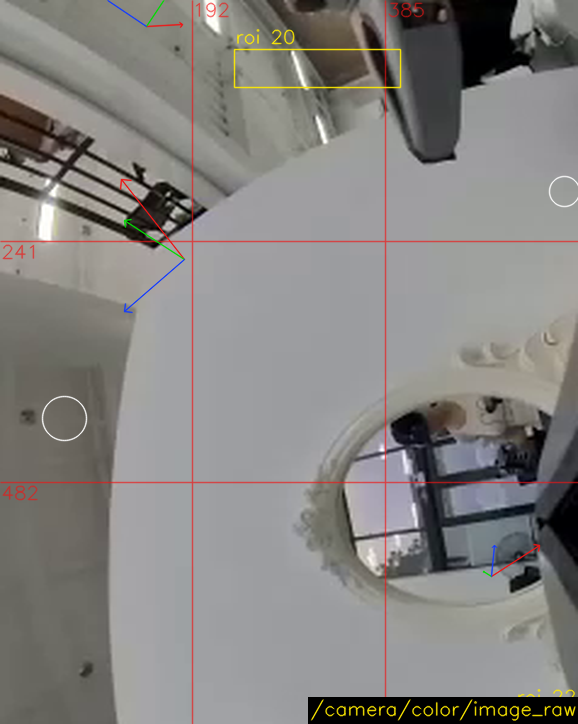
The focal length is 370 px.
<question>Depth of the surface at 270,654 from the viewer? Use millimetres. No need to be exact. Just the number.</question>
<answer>819</answer>
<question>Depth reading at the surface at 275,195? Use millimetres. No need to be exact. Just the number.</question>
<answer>1145</answer>
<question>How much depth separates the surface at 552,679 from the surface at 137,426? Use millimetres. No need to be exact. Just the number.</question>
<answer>843</answer>
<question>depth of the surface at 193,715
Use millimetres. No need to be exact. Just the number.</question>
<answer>930</answer>
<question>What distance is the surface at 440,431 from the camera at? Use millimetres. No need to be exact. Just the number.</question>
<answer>759</answer>
